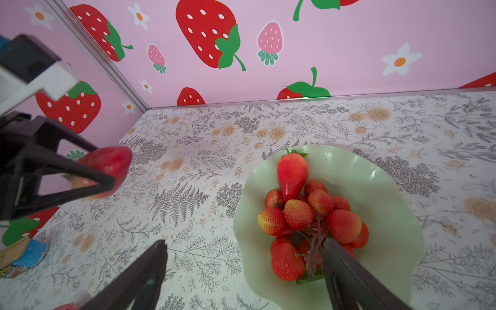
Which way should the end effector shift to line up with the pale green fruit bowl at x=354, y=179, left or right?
Right.
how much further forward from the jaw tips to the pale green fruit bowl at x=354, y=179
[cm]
16.5 cm.
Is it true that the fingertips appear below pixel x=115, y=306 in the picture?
No.
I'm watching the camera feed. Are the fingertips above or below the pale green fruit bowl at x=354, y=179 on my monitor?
Below.
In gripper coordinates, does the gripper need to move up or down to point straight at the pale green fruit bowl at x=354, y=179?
Down.
